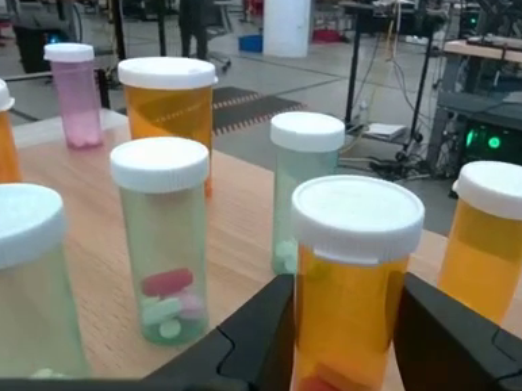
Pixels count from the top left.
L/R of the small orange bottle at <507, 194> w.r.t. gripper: Right
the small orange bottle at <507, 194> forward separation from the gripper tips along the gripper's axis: 22 millimetres
